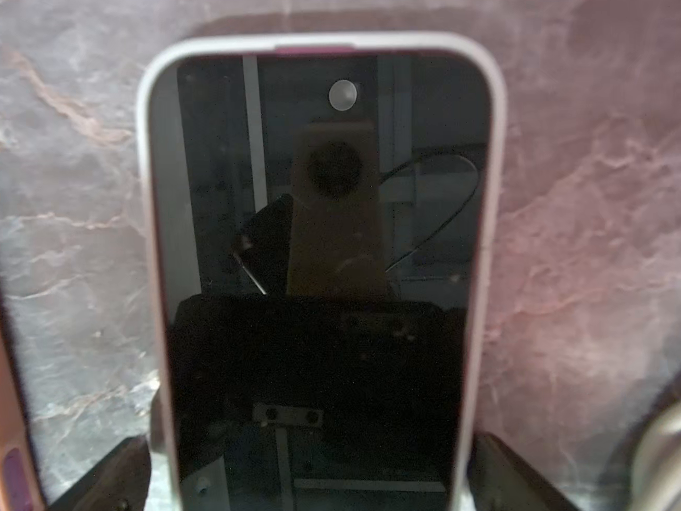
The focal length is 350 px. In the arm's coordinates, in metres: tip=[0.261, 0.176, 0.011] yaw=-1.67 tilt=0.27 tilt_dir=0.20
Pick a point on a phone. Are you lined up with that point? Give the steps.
Phone: pixel (300, 356)
Going straight down, the gripper lands at: (305, 459)
Error right in the image ≈ -0.002 m
Error up in the image ≈ 0.029 m
Image right, in the arm's axes = (cos(yaw), sin(yaw)) = (cos(-1.67), sin(-1.67)) = (-0.099, -0.995)
Image up, in the arm's axes = (-sin(yaw), cos(yaw)) = (0.995, -0.099)
Move = error right × image right + error up × image up = -0.002 × (-0.099, -0.995) + 0.029 × (0.995, -0.099) = (0.029, -0.001) m
New position = tip + move = (0.261, 0.176) + (0.029, -0.001) = (0.290, 0.175) m
Length of the move = √(0.029² + (-0.001)²) = 0.029 m
Lined up (within 0.02 m)? 0.029 ≥ 0.02, so no
